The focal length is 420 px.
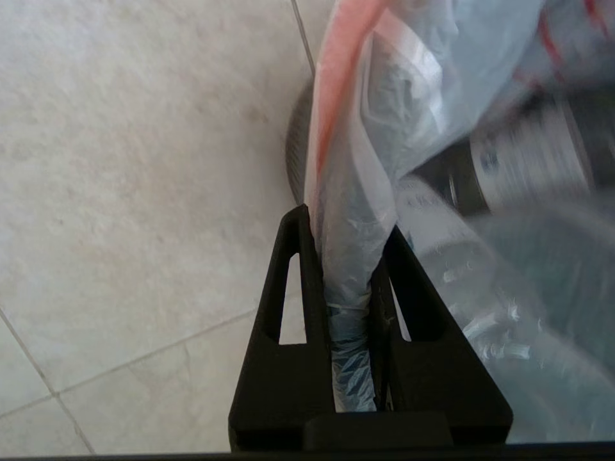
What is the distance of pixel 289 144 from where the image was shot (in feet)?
1.246

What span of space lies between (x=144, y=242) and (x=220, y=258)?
0.067 m

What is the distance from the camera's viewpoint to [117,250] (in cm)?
35.3

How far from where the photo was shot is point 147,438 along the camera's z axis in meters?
0.398

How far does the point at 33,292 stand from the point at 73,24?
0.708ft

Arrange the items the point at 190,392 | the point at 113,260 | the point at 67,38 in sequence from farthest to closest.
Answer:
the point at 190,392, the point at 113,260, the point at 67,38

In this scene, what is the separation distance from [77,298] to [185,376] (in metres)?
0.123

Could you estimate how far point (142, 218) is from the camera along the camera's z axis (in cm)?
35.3

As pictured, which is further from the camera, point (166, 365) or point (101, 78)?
point (166, 365)

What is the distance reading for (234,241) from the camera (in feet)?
1.252

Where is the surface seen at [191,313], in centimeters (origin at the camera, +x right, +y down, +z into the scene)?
(-10.9, 7.7, 38.4)

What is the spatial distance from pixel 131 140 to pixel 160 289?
13.1cm

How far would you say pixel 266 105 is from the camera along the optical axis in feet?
1.202

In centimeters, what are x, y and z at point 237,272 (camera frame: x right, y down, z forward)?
(-6.6, 3.9, 38.9)

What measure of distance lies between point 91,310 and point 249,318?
140 mm

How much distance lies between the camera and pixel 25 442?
14.26 inches

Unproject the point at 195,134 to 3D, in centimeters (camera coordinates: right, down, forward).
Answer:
(-9.6, -8.2, 35.3)

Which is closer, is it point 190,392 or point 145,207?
point 145,207

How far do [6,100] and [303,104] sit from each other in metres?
0.234

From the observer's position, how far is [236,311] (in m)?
0.398

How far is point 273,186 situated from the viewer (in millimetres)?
383

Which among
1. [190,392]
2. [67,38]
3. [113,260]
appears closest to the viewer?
[67,38]
